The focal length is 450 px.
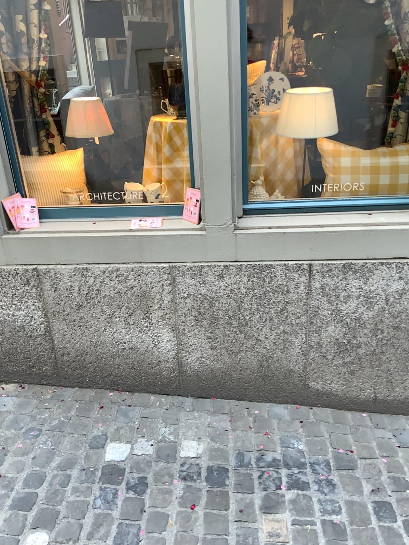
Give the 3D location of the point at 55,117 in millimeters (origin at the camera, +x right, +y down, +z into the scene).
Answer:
(-760, -767, 2320)

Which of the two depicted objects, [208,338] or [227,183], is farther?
[208,338]

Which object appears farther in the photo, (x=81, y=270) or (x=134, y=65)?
(x=134, y=65)

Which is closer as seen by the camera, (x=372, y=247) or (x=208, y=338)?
(x=372, y=247)

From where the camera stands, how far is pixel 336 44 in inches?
119

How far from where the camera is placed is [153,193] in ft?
7.35

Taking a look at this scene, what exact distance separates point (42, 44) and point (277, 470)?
2.23 metres

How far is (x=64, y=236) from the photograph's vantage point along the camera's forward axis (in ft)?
6.72

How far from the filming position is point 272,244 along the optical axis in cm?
198

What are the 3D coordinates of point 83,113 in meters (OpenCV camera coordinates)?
(-0.55, -0.70, 2.05)

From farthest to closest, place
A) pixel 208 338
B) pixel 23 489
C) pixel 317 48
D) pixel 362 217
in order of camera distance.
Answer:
pixel 317 48 > pixel 208 338 > pixel 362 217 > pixel 23 489

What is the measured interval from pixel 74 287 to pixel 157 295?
0.39 m

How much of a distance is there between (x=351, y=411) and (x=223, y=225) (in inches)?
44.7

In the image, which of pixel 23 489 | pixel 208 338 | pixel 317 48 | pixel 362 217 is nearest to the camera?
pixel 23 489

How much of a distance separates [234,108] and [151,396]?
143 centimetres

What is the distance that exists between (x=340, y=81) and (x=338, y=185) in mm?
1302

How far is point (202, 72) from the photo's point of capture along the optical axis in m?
1.72

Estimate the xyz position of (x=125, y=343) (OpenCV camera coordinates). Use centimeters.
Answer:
(-38, 37, 221)

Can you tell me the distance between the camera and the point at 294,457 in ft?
6.42

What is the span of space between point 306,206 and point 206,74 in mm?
726

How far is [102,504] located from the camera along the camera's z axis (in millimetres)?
1720

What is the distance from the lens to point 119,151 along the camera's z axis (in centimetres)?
359

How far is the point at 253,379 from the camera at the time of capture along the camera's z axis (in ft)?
7.32
